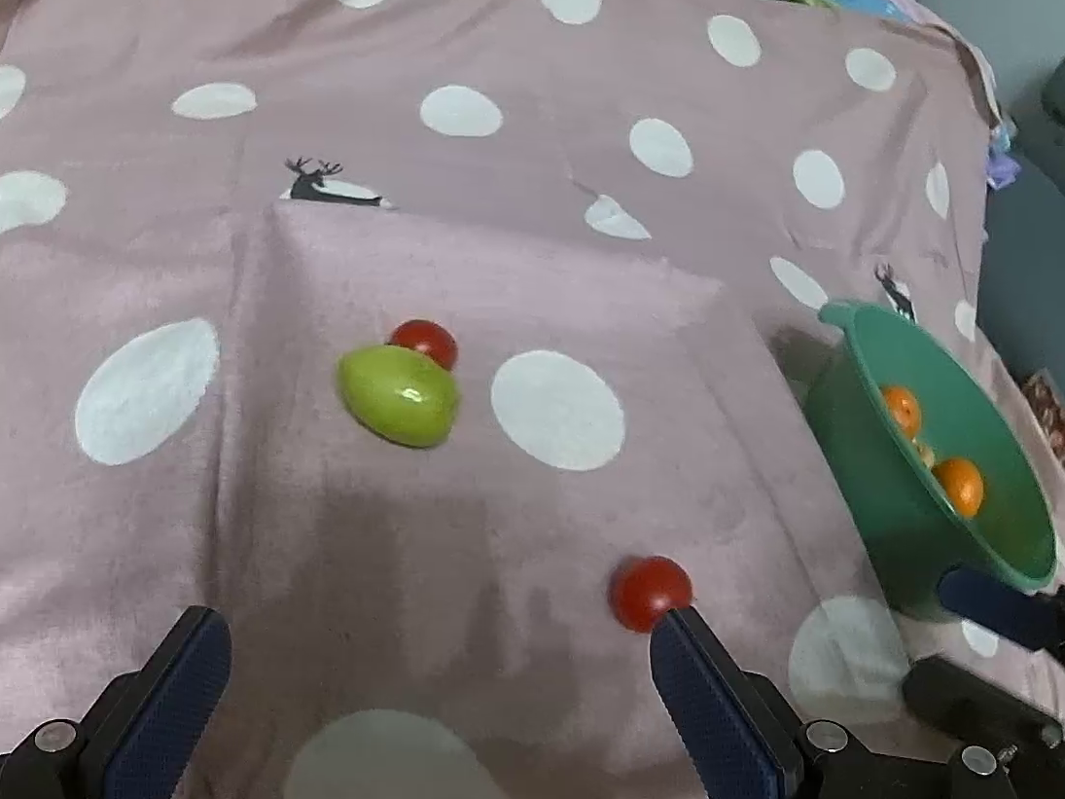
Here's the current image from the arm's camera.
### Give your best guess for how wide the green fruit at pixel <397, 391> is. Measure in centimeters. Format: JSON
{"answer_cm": 5.0}

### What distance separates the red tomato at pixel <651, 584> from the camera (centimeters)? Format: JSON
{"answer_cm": 20.7}

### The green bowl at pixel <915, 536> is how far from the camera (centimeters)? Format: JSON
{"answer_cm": 21.6}

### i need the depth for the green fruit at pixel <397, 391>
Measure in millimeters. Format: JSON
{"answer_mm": 227}

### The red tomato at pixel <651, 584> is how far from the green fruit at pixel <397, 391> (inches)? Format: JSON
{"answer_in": 4.7}

